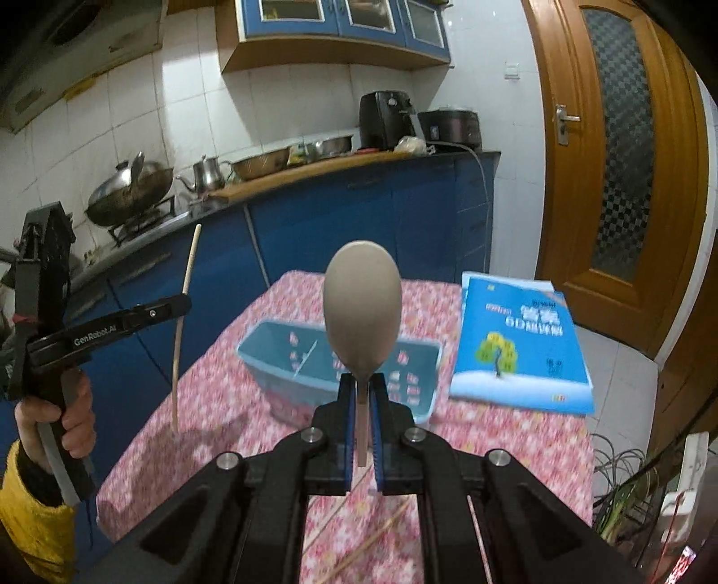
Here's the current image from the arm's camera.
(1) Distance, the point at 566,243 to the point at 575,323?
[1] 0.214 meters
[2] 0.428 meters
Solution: [2] 0.428 meters
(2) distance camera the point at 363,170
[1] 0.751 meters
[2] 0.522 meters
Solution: [1] 0.751 meters
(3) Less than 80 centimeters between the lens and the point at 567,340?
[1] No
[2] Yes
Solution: [2] Yes
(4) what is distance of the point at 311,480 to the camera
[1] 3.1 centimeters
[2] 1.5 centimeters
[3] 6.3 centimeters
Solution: [3] 6.3 centimeters
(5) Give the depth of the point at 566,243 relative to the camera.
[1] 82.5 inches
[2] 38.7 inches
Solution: [2] 38.7 inches
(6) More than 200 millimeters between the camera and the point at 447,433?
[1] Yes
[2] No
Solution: [1] Yes
